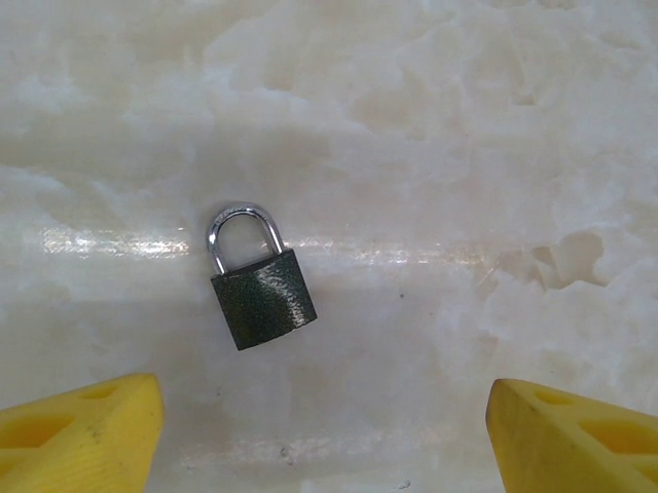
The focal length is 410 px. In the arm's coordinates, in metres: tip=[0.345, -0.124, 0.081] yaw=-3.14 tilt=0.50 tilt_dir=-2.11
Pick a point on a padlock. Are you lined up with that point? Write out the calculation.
Padlock: at (263, 297)
Spot straight below the gripper: (283, 339)
Gap right in the picture ≈ -0.007 m
Gap up in the picture ≈ 0.016 m
Picture right, in the arm's axes = (cos(yaw), sin(yaw)) = (cos(-3.14), sin(-3.14)) = (-1.000, -0.002)
Picture up, in the arm's axes = (-sin(yaw), cos(yaw)) = (0.002, -1.000)
Move = gap right × picture right + gap up × picture up = -0.007 × (-1.000, -0.002) + 0.016 × (0.002, -1.000) = (0.007, -0.016) m
Goal = tip + move = (0.345, -0.124) + (0.007, -0.016) = (0.352, -0.140) m
Length of the move = √(0.007² + (-0.016)²) = 0.017 m
Lined up (within 0.02 m)? 0.017 < 0.02, so yes
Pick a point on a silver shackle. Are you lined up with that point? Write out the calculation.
Silver shackle: at (243, 207)
Spot straight below the gripper: (283, 339)
Gap right in the picture ≈ -0.014 m
Gap up in the picture ≈ 0.048 m
Picture right, in the arm's axes = (cos(yaw), sin(yaw)) = (cos(-3.14), sin(-3.14)) = (-1.000, -0.002)
Picture up, in the arm's axes = (-sin(yaw), cos(yaw)) = (0.002, -1.000)
Move = gap right × picture right + gap up × picture up = -0.014 × (-1.000, -0.002) + 0.048 × (0.002, -1.000) = (0.014, -0.048) m
Goal = tip + move = (0.345, -0.124) + (0.014, -0.048) = (0.359, -0.172) m
Length of the move = √(0.014² + (-0.048)²) = 0.050 m
Lined up (within 0.02 m)? 0.050 ≥ 0.02, so no
